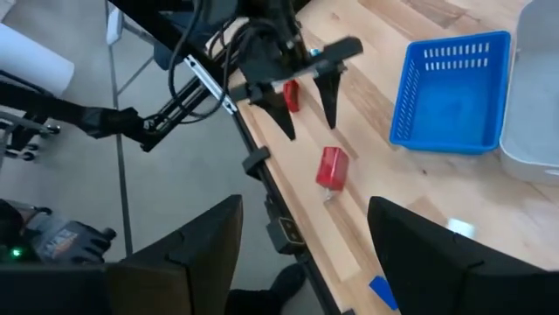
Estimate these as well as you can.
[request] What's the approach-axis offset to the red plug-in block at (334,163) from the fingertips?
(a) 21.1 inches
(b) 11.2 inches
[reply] b
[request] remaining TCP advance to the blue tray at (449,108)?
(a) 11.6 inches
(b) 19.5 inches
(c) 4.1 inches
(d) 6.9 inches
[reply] a
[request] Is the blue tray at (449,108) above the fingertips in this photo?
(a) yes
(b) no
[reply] a
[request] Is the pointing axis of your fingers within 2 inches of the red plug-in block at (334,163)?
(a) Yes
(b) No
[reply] b
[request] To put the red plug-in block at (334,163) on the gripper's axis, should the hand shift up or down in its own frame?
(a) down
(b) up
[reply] a
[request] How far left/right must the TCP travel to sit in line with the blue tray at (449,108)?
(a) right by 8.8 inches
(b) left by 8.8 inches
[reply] a
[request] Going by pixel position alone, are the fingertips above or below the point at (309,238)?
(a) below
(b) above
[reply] b
